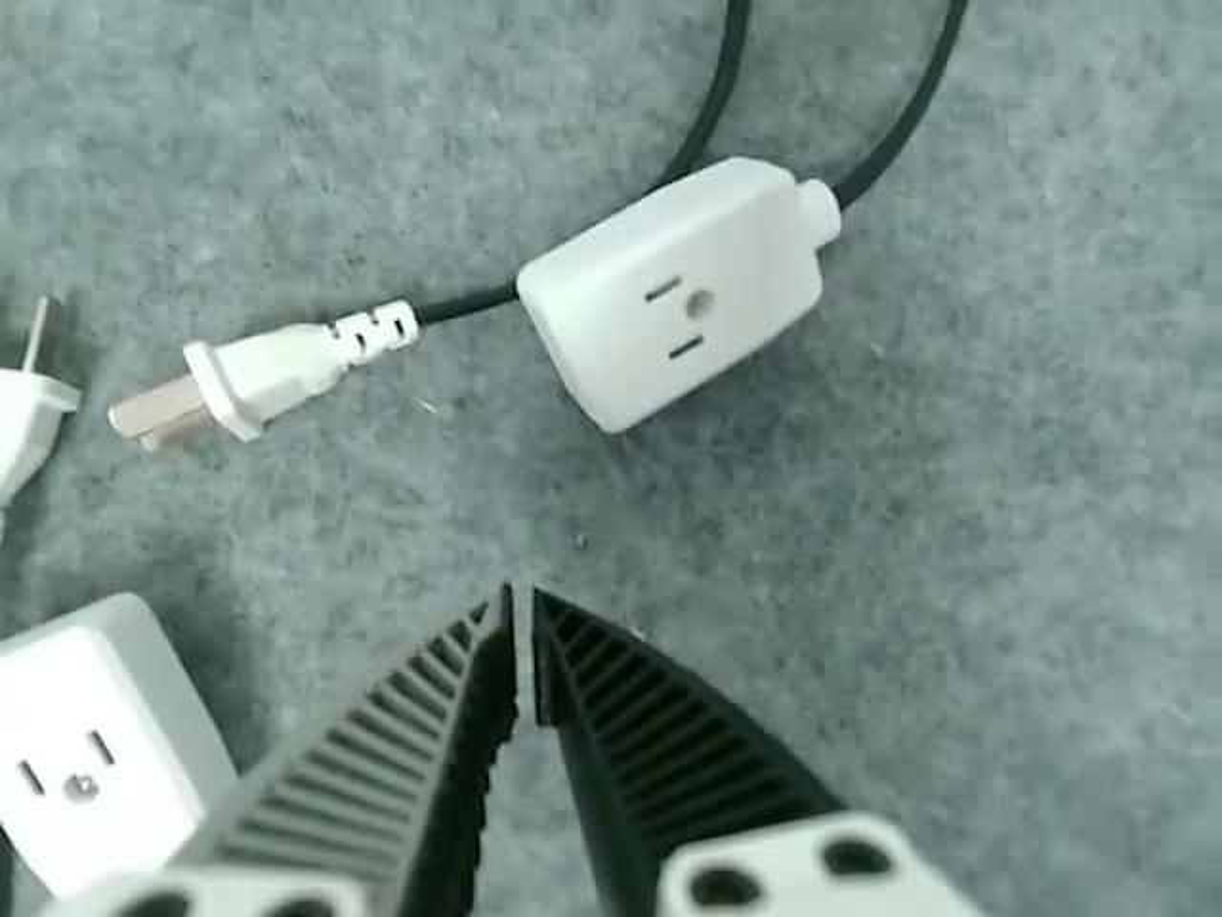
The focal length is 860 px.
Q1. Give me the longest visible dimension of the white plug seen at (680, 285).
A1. 5.8 centimetres

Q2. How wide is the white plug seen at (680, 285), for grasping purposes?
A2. 3.3 centimetres

